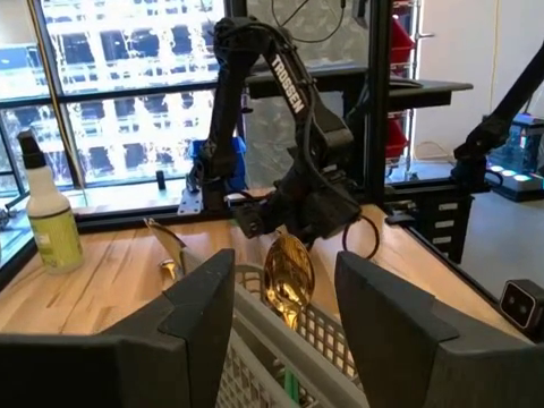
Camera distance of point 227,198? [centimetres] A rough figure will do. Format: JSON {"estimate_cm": 83}
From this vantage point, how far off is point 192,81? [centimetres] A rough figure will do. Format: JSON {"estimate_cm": 315}
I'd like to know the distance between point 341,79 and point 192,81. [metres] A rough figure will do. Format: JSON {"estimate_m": 2.25}
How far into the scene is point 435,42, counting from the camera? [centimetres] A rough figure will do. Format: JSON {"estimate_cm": 296}
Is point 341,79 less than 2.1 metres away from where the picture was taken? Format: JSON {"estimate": true}
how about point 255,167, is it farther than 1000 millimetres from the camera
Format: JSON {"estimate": true}
